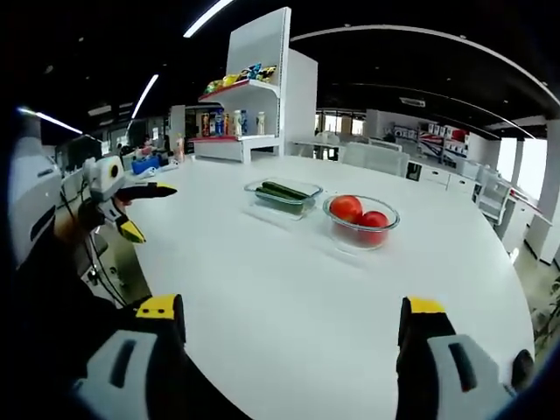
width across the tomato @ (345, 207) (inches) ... 3
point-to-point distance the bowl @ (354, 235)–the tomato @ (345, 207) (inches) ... 3
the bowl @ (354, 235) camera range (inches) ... 16
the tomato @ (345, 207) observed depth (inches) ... 15
